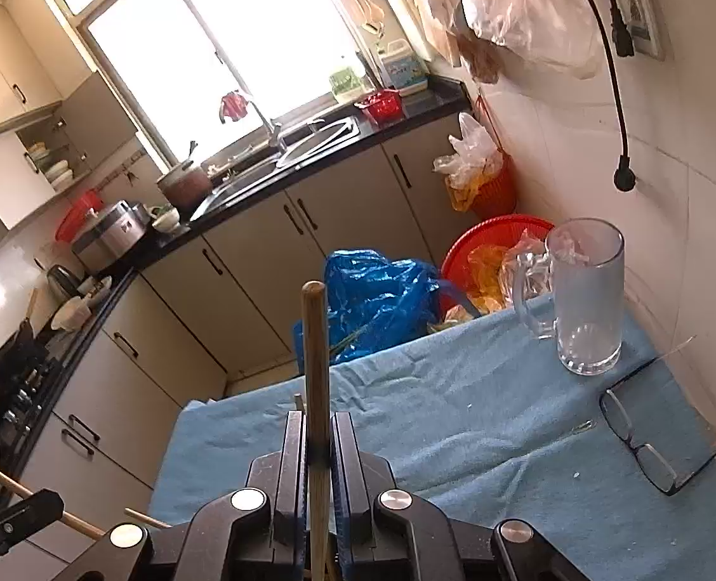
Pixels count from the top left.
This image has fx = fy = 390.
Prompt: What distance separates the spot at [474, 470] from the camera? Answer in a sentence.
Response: From the viewpoint of this photo, the spot at [474, 470] is 347 millimeters away.

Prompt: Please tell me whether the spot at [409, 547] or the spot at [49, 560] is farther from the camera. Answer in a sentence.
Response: Comparing how far the spot at [409, 547] and the spot at [49, 560] are from the camera, the farther is the spot at [49, 560].

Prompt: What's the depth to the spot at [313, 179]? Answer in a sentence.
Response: In camera coordinates, the spot at [313, 179] has a depth of 1293 millimeters.

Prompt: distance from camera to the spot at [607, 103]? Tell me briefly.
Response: The depth at the spot at [607, 103] is 433 millimeters.

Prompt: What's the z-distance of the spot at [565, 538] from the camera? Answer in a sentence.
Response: In camera coordinates, the spot at [565, 538] has a depth of 253 millimeters.

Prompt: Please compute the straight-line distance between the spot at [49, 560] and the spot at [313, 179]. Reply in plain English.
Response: Straight-line distance, the spot at [49, 560] to the spot at [313, 179]: 1439 millimeters.

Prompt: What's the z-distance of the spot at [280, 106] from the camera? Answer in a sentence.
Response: The spot at [280, 106] lies at roughly 1691 millimeters from the camera.

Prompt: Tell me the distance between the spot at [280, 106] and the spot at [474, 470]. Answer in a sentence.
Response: The real-world distance between the spot at [280, 106] and the spot at [474, 470] is approximately 1775 millimeters.

